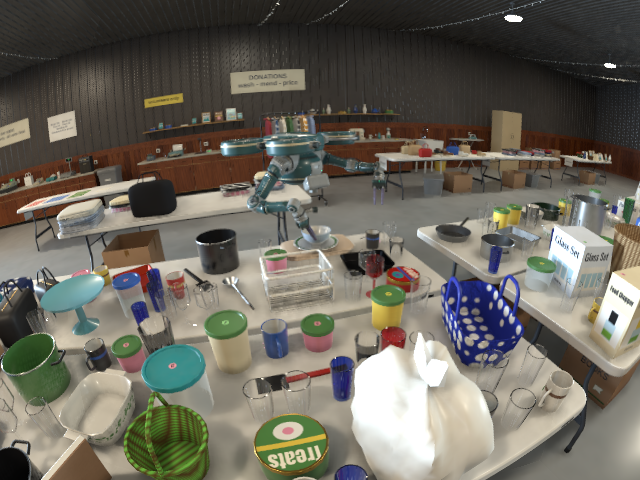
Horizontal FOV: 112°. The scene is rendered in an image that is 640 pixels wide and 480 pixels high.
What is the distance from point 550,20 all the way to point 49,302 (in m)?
9.024

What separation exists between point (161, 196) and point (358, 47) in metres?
6.595

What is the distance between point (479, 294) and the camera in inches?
45.26

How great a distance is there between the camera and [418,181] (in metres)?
6.989

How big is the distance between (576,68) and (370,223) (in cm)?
1081.1

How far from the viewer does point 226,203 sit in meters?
2.852

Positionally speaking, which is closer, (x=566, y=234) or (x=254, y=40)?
(x=566, y=234)

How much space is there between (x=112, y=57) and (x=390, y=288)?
7.799 metres

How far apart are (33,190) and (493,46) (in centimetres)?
1274.2

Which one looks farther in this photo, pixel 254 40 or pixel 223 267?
pixel 254 40

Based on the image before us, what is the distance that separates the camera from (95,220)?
2443 mm

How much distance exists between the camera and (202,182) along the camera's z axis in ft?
21.654

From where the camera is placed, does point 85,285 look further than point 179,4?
No

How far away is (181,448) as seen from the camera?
2.144ft

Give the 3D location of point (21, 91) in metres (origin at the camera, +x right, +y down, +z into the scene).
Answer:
(-7.189, -3.577, 4.903)

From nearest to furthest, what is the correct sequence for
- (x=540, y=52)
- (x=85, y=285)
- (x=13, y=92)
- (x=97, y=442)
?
(x=97, y=442), (x=85, y=285), (x=13, y=92), (x=540, y=52)

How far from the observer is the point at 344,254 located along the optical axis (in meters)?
1.642

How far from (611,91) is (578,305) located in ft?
50.073

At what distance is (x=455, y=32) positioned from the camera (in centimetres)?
680.0

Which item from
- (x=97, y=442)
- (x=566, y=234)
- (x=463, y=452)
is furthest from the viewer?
(x=566, y=234)

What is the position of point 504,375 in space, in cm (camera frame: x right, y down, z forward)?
(57.3, 42.1, 84.1)

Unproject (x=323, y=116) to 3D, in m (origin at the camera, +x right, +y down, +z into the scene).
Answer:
(0.083, -2.938, 7.381)

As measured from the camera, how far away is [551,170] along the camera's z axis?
9.198 metres
